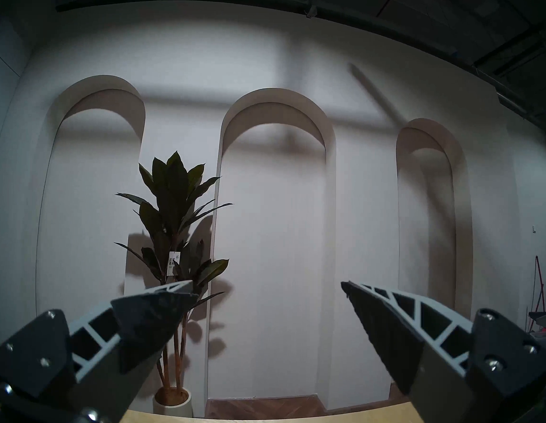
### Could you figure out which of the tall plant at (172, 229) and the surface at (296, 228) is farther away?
surface at (296, 228)

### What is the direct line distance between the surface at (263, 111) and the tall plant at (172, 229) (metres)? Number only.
1.13

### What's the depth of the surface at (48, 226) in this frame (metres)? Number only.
1.38

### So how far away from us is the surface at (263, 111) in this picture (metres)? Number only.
1.77

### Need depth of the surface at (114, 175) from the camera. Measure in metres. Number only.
1.50

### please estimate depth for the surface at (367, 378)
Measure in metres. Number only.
1.43

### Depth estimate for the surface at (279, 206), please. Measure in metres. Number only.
1.68

